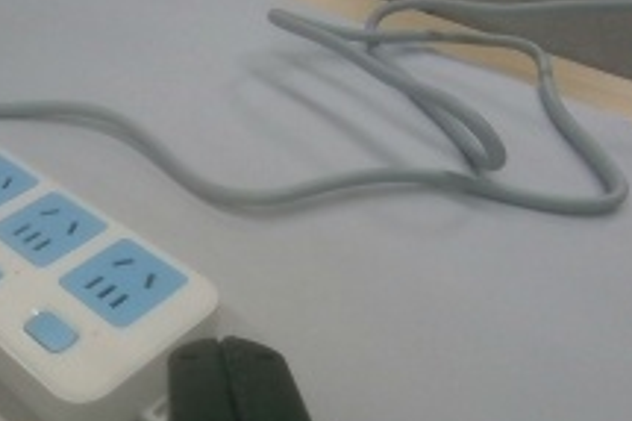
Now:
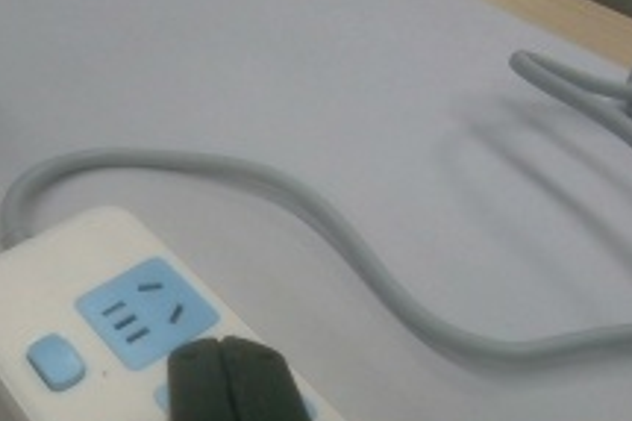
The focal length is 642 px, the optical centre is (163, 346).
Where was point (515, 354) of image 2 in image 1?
[274, 201]
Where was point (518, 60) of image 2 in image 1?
[274, 15]
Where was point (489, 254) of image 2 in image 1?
[260, 147]
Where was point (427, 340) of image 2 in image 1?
[212, 202]
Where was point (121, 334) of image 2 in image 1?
out of view
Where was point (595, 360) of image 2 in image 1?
[333, 201]
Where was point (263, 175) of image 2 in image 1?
[85, 110]
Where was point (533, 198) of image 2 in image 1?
[294, 110]
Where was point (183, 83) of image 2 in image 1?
[23, 59]
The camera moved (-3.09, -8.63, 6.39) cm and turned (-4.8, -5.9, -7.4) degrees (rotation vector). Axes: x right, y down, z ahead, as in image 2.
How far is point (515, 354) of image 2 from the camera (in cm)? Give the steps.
In image 1: (274, 201)
Lens distortion: small
With the camera's turn undone = (274, 201) rotated by (4.8, 5.9, 7.4) degrees = (369, 160)
Parallax in y = 160 − 354 = -194 px
Pixels from centre = 160 − 346 = -186 px
Depth = (focal length × move down − pixels from centre × move ahead) / parallax = (642 × (-8.63) − (-186) × 6.39) / (-194) = (-5540.46 − (-1188.54)) / (-194) = -4351.92 / (-194) = 22.4 cm
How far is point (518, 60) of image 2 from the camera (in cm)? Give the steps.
In image 1: (274, 15)
Lens distortion: small
With the camera's turn undone = (274, 15) rotated by (4.8, 5.9, 7.4) degrees = (400, -44)
Parallax in x = 400 − 518 = -118 px
Pixels from centre = 400 − 163 = 237 px
Depth = (focal length × move right − pixels from centre × move ahead) / parallax = (642 × (-3.09) − 237 × 6.39) / (-118) = (-1983.78 − 1514.43) / (-118) = -3498.21 / (-118) = 29.6 cm
